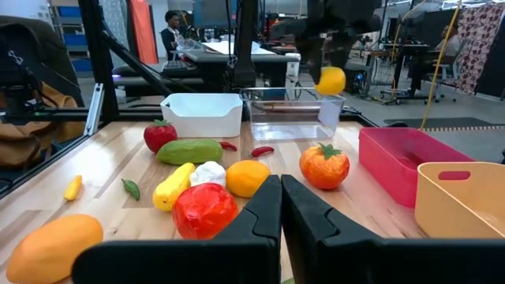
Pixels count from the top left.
**Question:** Which horizontal direction in the image must a gripper holding the orange tomato @ 323,160 go to deliver it to the red tomato @ 160,133, left or right?
**Answer:** left

**Question:** With the camera held level facing south, which way from centre lies the red tomato @ 160,133, east or west?
**Answer:** east

**Question:** To help someone find the orange tomato @ 323,160, should I tell them to look left of the red pepper @ 232,148 in the image?
**Answer:** no

